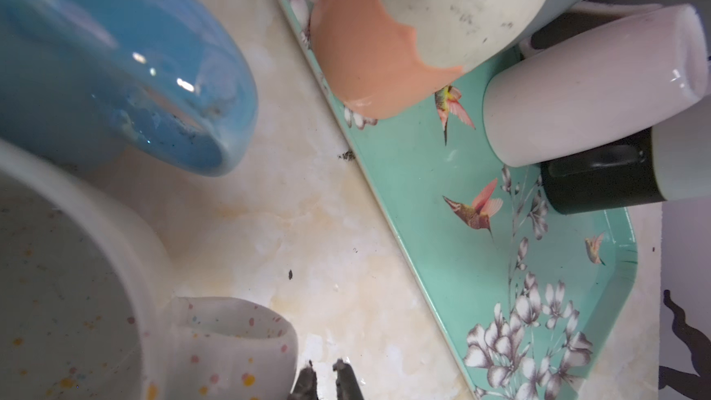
1. Suppose the speckled mug at (68, 344) was the goal and the gripper had been traveling to the right as the camera sees it. Has it overshot or stopped short?
overshot
2. From the camera's viewpoint, should the speckled mug at (68, 344) be moved right or left to close the sideways gap to the handle at (234, 364)?
right
3. Is a leftward sweep from the image centre the one that risks meeting the handle at (234, 364)?
yes
4. Is the sign of range_to(the speckled mug at (68, 344)) minus range_to(the handle at (234, 364)) positive or negative?
positive
